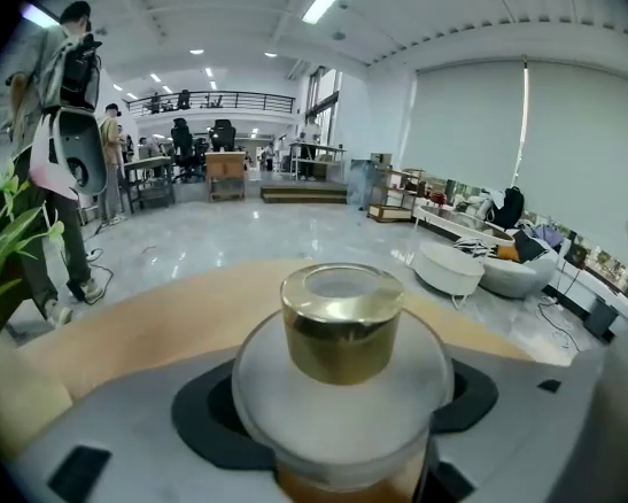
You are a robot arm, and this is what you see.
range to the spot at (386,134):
2.5 m
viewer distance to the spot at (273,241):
1.4 m
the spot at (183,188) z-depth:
2.5 m
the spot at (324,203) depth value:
2.8 m
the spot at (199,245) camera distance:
1.2 m
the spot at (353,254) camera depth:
1.2 m
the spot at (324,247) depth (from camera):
1.3 m
